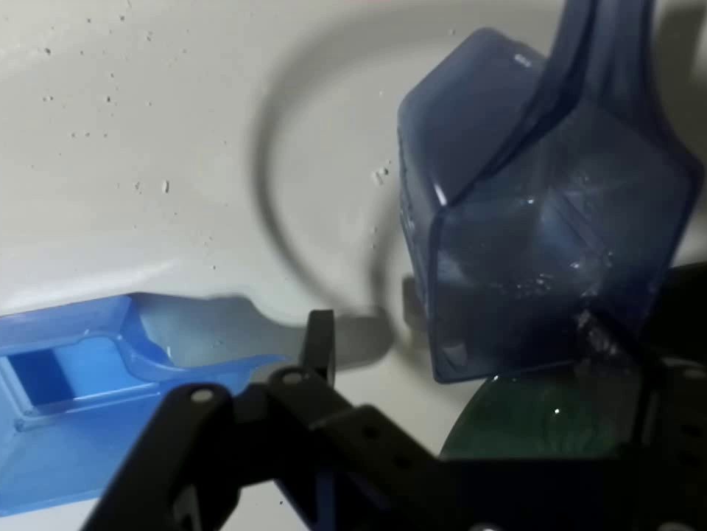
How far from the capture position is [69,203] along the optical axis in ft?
0.628

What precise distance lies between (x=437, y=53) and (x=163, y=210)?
110mm

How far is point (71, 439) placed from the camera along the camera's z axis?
0.208 metres

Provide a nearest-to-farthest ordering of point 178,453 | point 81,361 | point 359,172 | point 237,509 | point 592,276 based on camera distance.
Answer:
point 178,453 → point 592,276 → point 359,172 → point 81,361 → point 237,509

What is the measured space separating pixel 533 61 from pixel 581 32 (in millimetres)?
17

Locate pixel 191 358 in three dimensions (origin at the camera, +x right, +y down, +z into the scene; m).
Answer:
(-0.066, 0.038, 0.222)

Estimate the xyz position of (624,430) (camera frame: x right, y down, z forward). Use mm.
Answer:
(69, 42, 135)

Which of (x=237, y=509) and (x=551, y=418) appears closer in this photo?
(x=551, y=418)

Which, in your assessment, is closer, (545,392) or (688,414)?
(688,414)

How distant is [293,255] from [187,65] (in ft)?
0.247

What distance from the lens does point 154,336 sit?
8.50 inches

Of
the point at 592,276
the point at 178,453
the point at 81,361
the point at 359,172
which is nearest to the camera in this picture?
the point at 178,453

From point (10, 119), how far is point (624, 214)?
0.200m

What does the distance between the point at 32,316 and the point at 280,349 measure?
0.092 metres

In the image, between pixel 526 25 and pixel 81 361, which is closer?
pixel 526 25

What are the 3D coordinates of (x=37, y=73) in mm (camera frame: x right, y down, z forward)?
(-101, -61, 174)

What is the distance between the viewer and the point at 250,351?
0.223m

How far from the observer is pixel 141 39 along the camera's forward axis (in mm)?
172

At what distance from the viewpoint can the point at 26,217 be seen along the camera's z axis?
0.630 feet

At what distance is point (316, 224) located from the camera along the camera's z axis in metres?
0.204

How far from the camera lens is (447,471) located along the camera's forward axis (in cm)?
8.4

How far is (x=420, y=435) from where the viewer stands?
25.1 cm

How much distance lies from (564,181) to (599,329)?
0.050 m
